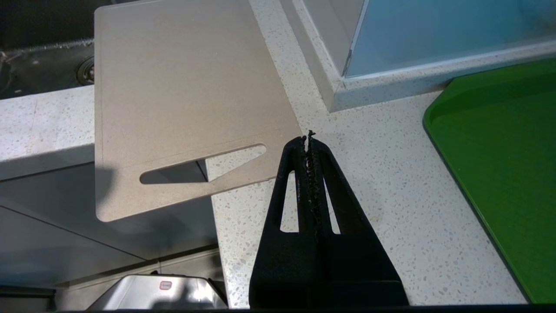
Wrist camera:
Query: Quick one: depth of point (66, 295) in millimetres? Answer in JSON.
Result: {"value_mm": 1105}
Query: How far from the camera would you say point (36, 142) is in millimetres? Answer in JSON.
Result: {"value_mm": 341}
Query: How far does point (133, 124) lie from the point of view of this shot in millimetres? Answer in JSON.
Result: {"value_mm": 355}
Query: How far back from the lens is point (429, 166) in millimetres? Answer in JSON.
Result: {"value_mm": 339}
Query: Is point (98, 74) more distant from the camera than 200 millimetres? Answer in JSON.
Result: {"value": true}
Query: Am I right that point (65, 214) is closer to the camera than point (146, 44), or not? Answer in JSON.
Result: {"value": false}
